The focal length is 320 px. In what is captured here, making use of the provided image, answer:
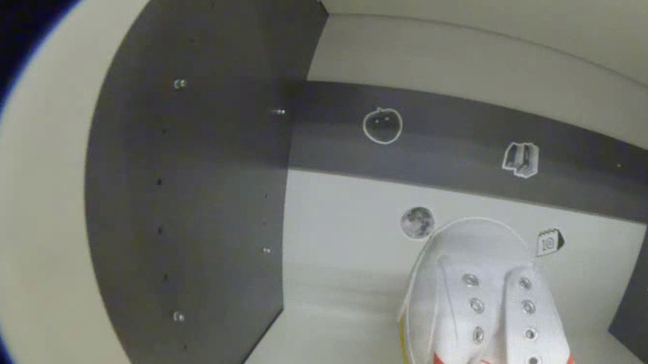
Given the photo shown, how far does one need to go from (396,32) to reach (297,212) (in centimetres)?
36.7

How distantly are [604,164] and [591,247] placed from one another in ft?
0.565

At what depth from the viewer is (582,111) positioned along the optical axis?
0.368 metres

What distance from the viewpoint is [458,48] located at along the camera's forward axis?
423 millimetres

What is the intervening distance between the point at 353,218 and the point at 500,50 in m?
0.392

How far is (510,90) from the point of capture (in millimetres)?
407

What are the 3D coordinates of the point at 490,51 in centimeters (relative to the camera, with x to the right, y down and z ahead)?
(23.8, -25.2, 40.8)

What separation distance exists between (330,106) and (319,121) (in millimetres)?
31

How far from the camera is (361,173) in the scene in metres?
0.480

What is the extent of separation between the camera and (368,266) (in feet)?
1.607

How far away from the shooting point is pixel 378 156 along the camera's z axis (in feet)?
1.540

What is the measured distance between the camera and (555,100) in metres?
0.383

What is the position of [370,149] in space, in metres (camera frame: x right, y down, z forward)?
(0.069, -0.057, 0.472)

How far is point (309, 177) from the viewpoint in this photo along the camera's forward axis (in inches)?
19.72

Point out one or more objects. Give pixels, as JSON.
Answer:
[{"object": "white shoe", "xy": [481, 311]}, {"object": "cabinet", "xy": [208, 195]}]
